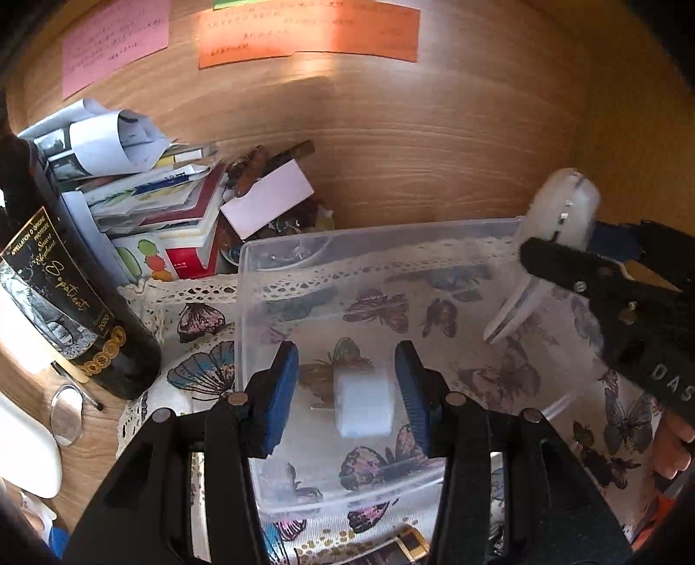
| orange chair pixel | No orange chair in this image |
| wooden back panel pixel | (413, 144) |
| butterfly-print cloth position in the image | (200, 322) |
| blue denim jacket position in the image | Not found |
